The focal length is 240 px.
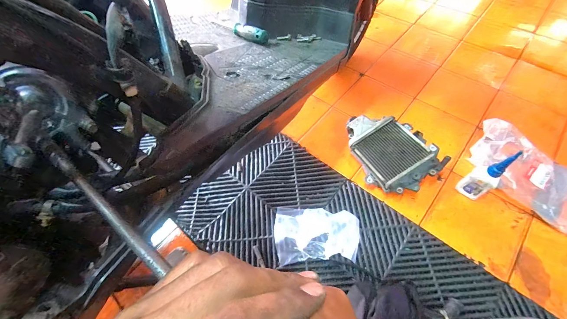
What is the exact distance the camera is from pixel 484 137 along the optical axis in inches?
26.14

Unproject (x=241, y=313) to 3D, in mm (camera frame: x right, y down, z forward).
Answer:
(-16, 57, 89)

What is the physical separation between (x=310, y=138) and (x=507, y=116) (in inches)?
25.05

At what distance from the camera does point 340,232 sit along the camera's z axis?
22.50 inches

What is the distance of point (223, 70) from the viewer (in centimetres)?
36.8

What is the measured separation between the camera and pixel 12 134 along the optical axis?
23.1 centimetres

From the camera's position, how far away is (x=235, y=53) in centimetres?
42.3

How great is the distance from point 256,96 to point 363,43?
34.45 inches

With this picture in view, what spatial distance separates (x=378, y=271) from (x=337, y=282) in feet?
0.329

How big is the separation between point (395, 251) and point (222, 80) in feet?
1.794

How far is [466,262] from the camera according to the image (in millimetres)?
564

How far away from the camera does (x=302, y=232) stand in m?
0.607

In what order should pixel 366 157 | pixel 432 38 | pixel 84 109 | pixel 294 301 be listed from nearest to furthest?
1. pixel 294 301
2. pixel 84 109
3. pixel 366 157
4. pixel 432 38

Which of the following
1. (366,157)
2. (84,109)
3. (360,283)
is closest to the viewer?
(84,109)

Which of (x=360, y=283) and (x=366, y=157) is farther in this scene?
(x=366, y=157)

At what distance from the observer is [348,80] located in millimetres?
894

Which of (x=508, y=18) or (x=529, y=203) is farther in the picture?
(x=508, y=18)

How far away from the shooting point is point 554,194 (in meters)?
0.594

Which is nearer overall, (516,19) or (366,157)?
(366,157)

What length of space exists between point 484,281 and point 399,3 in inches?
47.95

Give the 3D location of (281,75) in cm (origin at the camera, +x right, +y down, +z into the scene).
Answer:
(-0.3, -13.1, 37.8)

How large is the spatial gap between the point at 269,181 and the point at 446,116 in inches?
25.24

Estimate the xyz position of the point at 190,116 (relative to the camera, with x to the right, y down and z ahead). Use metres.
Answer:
(-0.098, -0.045, 0.256)
